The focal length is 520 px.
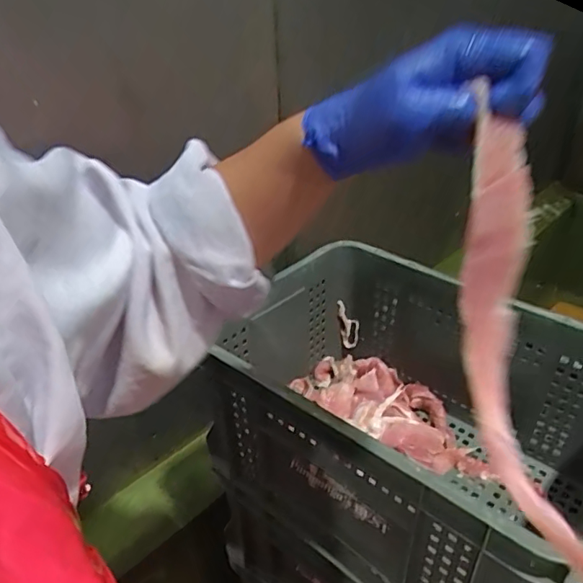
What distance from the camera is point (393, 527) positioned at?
558 millimetres

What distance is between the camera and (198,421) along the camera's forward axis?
3.313 feet

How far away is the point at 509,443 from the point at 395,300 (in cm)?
55.5

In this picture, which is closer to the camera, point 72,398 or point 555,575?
point 72,398

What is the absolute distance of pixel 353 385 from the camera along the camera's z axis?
2.837 feet

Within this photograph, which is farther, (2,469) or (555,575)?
(555,575)

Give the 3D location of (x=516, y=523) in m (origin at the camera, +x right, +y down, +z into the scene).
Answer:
(0.187, 0.193, 0.416)

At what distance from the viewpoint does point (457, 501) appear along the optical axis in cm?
44.3

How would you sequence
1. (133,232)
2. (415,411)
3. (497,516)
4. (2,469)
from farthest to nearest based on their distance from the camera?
1. (415,411)
2. (497,516)
3. (133,232)
4. (2,469)

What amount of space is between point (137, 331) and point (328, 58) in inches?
17.84

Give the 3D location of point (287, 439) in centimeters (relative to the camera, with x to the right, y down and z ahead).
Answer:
(-0.4, 18.4, 62.5)

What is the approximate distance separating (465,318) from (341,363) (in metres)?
0.655

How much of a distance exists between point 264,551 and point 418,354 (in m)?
0.413

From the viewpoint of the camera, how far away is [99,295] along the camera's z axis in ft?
1.100

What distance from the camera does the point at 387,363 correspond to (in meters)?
0.910

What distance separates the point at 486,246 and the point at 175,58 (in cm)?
72.7

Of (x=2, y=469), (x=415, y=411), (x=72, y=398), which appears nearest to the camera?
(x=2, y=469)

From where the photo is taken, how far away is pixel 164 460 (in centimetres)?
101.4

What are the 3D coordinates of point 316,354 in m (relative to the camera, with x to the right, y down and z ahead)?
(0.044, 0.116, 0.928)

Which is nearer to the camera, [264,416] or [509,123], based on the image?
[509,123]

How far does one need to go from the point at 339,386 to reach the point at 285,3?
1.942 feet

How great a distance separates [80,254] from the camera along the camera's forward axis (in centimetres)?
33.0

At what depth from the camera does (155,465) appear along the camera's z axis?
101.4cm
